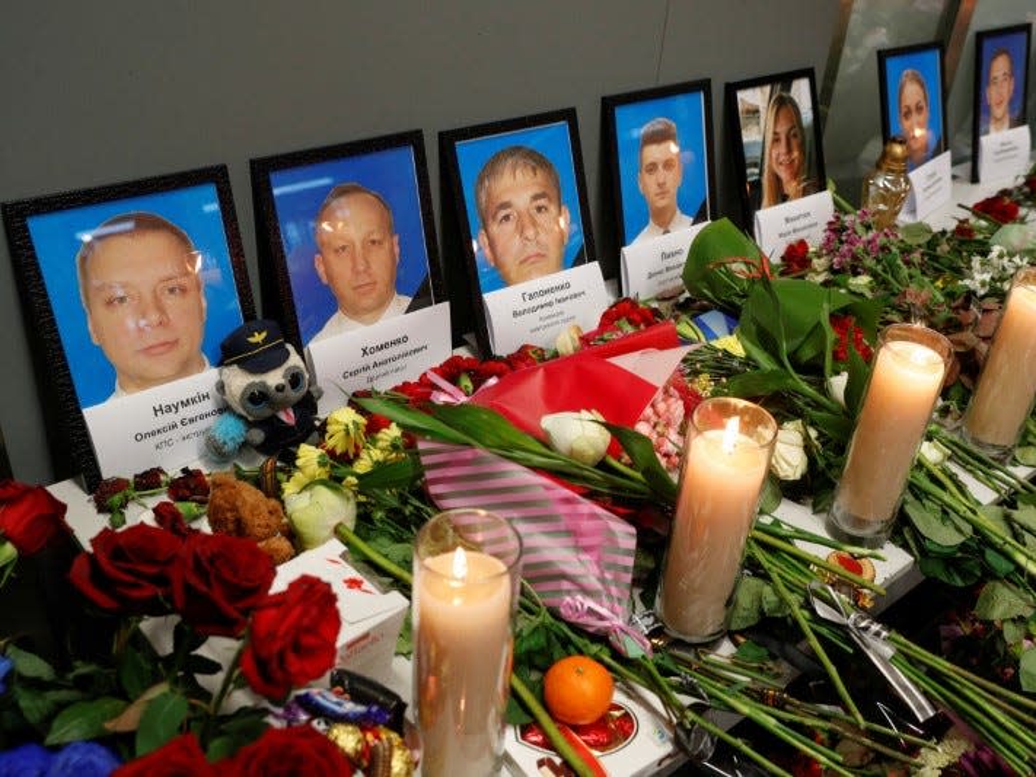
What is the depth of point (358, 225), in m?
1.128
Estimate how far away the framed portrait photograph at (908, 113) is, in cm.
201.8
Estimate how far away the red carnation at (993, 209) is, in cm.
191.9
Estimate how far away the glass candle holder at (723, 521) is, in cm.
86.7
